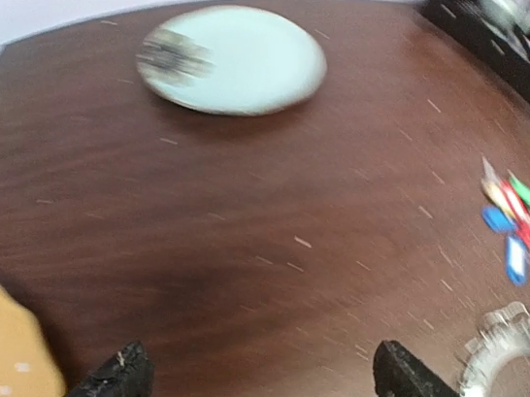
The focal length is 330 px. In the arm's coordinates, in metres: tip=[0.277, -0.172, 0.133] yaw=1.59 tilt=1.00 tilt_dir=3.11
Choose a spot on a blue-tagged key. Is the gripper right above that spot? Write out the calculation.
Blue-tagged key: at (515, 248)
Spot straight below the gripper: (249, 368)
Error right in the picture ≈ 0.262 m
Error up in the picture ≈ 0.085 m
Picture right, in the arm's axes = (cos(yaw), sin(yaw)) = (cos(1.59), sin(1.59)) = (-0.019, 1.000)
Picture up, in the arm's axes = (-sin(yaw), cos(yaw)) = (-1.000, -0.019)
Move = error right * picture right + error up * picture up = 0.262 * (-0.019, 1.000) + 0.085 * (-1.000, -0.019) = (-0.090, 0.260) m
Target = tip + move = (0.277, -0.172) + (-0.090, 0.260) = (0.187, 0.088) m
Length of the move = sqrt((-0.090)^2 + 0.260^2) = 0.275 m
Lined up (within 0.02 m)? 0.275 >= 0.02, so no
